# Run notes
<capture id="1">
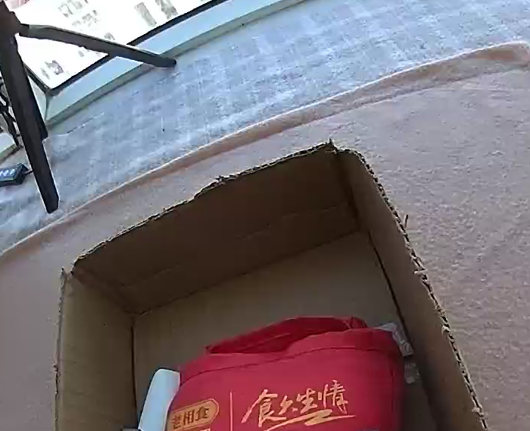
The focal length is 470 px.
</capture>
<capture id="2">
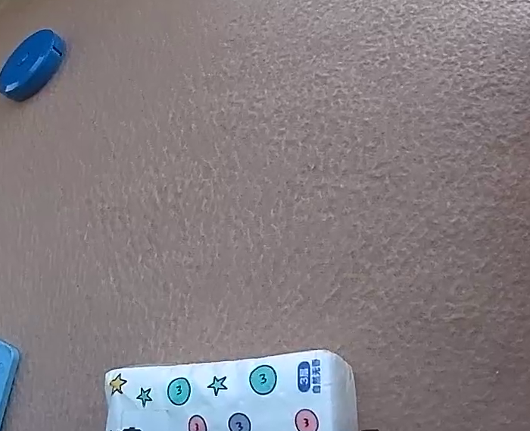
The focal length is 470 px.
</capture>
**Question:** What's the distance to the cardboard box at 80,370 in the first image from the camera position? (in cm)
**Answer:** 22 centimeters

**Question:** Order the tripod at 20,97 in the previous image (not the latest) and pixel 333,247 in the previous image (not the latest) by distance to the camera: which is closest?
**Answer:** Pixel 333,247 in the previous image (not the latest)

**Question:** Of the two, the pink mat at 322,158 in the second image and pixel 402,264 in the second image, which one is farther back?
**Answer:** The pink mat at 322,158 in the second image

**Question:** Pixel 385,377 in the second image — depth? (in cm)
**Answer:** 13 centimeters

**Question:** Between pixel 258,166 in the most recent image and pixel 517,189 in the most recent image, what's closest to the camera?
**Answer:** Pixel 517,189 in the most recent image

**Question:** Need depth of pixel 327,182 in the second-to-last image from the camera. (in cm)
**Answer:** 23 centimeters

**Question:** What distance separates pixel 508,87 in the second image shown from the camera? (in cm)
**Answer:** 15 centimeters

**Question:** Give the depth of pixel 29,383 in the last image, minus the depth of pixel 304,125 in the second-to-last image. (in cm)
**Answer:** -16 centimeters

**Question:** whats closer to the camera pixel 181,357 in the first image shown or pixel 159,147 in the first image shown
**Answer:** Pixel 181,357 in the first image shown

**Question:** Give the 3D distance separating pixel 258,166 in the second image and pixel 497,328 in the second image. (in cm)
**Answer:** 10 centimeters

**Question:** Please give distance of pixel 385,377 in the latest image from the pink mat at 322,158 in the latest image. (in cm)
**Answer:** 8 centimeters

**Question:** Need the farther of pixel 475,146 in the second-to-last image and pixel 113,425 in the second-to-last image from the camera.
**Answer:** Pixel 475,146 in the second-to-last image

